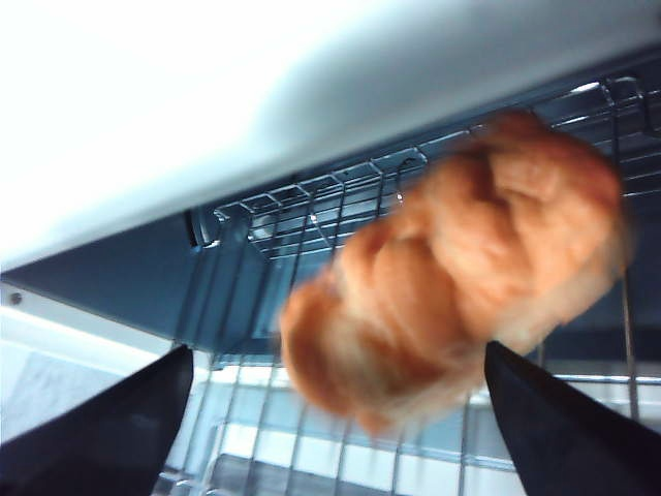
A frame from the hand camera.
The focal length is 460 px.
Looking at the wrist camera feed, what's the up/down separation between the bread and the gripper's pointing line?
0.019 m up

how far left-right is the bread relative to the hand
0.033 m to the right

What's the approach distance from the fingertips to the bread?
0.008 m

